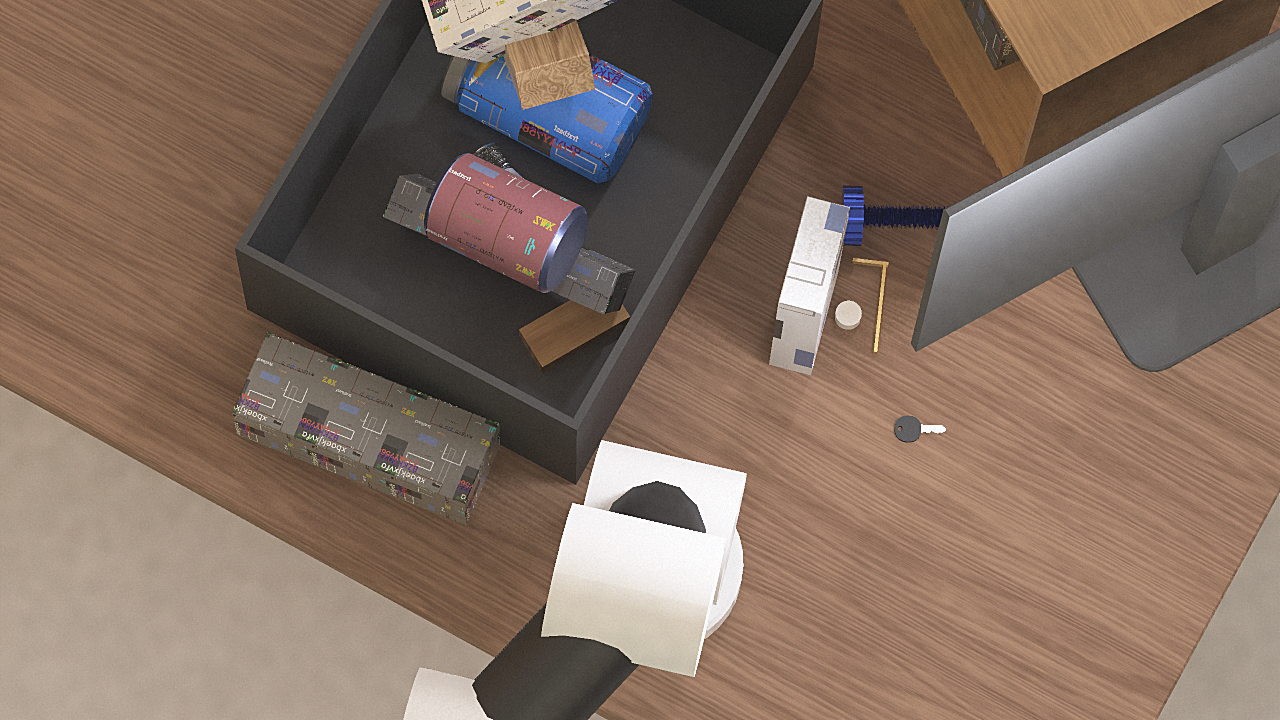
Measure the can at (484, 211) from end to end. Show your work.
True size ≈ 12.4 cm
Endpoints: (434, 188), (577, 256)
Size in the image = √((577 − 434)² + (256 − 188)²) = 158 px
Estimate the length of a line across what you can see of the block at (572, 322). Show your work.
True size ≈ 4.0 cm
Endpoints: (562, 304), (586, 346)
Size in the image = √((586 − 562)² + (346 − 304)²) = 48 px
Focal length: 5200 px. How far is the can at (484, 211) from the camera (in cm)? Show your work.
Distance from the camera = focal length × true size ÷ size in the image = 5200 × 12.4 ÷ 158 = 408.1 cm
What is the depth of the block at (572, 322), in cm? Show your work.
Distance from the camera = focal length × true size ÷ size in the image = 5200 × 4.0 ÷ 48 = 433.3 cm
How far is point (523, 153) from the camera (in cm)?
419.4
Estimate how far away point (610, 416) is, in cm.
411.3
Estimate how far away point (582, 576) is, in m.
3.698
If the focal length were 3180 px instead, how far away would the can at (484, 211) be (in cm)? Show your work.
Distance from the camera = focal length × true size ÷ size in the image = 3180 × 12.4 ÷ 158 = 249.6 cm
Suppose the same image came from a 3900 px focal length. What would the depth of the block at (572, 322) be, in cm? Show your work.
Distance from the camera = focal length × true size ÷ size in the image = 3900 × 4.0 ÷ 48 = 325.0 cm
